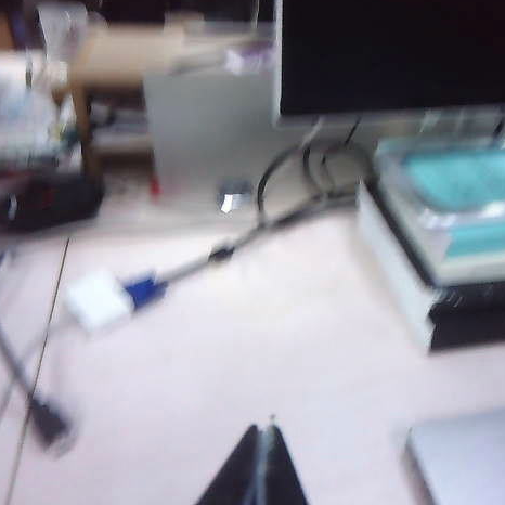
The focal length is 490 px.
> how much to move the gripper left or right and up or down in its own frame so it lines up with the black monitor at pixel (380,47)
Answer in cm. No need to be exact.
6 right, 3 up
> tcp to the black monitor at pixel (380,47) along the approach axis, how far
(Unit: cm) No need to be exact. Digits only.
32
